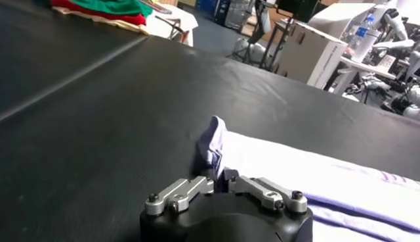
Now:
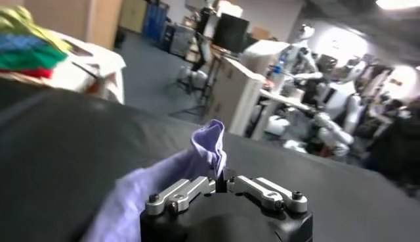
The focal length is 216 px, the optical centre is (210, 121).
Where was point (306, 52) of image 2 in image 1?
[395, 14]
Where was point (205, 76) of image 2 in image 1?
[263, 49]
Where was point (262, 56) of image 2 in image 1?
[335, 22]
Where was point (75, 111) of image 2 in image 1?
[173, 54]
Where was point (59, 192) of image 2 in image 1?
[184, 117]
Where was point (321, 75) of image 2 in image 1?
[412, 43]
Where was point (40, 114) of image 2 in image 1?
[145, 53]
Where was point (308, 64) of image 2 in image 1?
[395, 30]
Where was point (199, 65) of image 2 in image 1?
[257, 37]
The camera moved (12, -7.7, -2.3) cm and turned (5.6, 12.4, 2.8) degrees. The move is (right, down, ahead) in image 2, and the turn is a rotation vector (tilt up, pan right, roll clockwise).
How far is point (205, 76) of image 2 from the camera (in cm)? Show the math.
In image 1: (263, 49)
Lens distortion: small
Corrected for the turn = (263, 49) rotated by (-5.6, -12.4, -2.8) degrees = (212, 72)
Disparity in x = 212 - 205 = 7 px, too small to triangulate
Estimated depth ≈ 381.0 cm
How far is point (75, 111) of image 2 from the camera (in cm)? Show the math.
In image 1: (173, 54)
Lens distortion: small
Corrected for the turn = (173, 54) rotated by (-5.6, -12.4, -2.8) degrees = (121, 76)
Disparity in x = 121 - 75 = 46 px
Pixels from centre = 121 - 210 = -89 px
Depth = (focal length * move right - pixels from centre * move ahead) / disparity = (216 * 12 - (-89) * (-2.3)) / 46 = (2592 - 204.7) / 46 = 2387.3 / 46 = 51.9 cm
